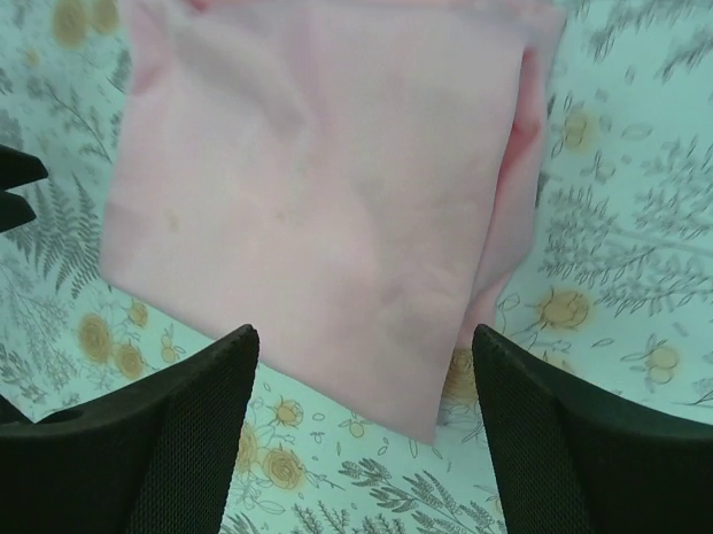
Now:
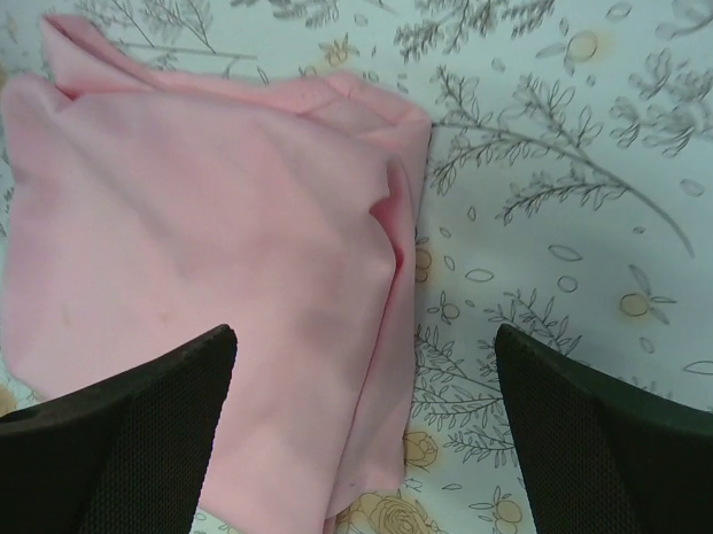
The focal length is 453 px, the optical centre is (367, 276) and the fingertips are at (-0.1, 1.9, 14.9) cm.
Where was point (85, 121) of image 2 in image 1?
[222, 24]
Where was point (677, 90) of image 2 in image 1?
out of view
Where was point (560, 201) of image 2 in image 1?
out of view
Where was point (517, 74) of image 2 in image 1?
out of view
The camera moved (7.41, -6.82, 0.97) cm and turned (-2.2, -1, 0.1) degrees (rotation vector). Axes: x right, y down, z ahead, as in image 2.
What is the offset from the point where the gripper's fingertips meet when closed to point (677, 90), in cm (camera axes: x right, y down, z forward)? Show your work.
In image 1: out of view, so can't triangulate
Depth: about 14.1 cm
Right of the camera: about 9.8 cm
Down from the camera: about -5.9 cm
From the fingertips = (right, down, depth) - fingertips = (9.8, -5.9, 14.1) - (-0.1, 1.9, 14.9) = (9.9, -7.8, -0.8) cm
Between the fingers? no
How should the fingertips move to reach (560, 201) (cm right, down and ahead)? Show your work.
In image 1: out of view, so can't triangulate
Depth: about 16.0 cm
Right of the camera = (x - centre x) * depth / focal length = (560 - 367) * 16.0 / 453 = 6.8 cm
Down from the camera = (y - centre y) * depth / focal length = (201 - 276) * 16.0 / 453 = -2.6 cm
From the fingertips = (right, down, depth) - fingertips = (6.8, -2.6, 16.0) - (-0.1, 1.9, 14.9) = (6.9, -4.5, 1.1) cm
Between the fingers? no
